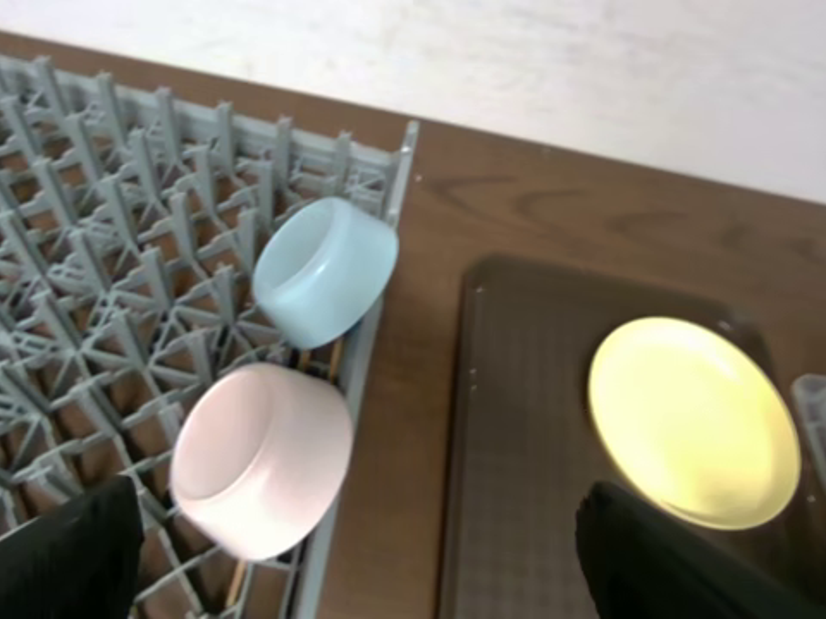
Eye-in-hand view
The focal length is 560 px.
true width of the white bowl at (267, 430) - 10 cm.
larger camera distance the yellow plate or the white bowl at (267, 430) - The yellow plate.
